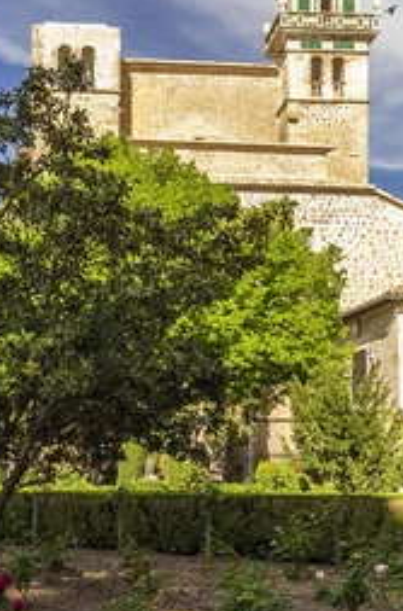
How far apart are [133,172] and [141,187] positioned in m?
0.55

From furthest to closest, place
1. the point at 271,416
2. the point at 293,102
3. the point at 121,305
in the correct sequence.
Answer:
1. the point at 293,102
2. the point at 271,416
3. the point at 121,305

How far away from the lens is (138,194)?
91.7 ft

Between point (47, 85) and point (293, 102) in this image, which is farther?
point (293, 102)

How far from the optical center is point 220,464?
112 ft

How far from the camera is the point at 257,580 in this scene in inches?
319

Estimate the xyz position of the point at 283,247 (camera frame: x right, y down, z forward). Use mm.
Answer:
(2332, -1601, 29361)

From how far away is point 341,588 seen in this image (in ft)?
29.3

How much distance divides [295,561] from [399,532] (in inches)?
60.5

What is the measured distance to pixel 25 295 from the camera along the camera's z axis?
422 inches

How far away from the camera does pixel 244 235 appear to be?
11581mm

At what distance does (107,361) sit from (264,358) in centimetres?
1725

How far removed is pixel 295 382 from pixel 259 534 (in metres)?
12.2

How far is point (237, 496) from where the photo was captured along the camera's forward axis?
49.0 feet

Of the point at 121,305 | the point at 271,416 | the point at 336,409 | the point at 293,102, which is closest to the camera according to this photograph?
the point at 121,305

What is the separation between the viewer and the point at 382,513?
1386 cm

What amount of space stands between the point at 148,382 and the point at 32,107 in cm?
331

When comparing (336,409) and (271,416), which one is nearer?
(336,409)

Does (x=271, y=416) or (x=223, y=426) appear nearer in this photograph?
(x=223, y=426)

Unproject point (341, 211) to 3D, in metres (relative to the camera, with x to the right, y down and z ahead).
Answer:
(5.11, -3.38, 37.92)

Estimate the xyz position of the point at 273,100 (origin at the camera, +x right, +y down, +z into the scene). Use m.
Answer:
(3.19, -8.79, 46.01)

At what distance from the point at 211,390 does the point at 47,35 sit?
109 feet

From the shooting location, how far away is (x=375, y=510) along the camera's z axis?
13.9 m
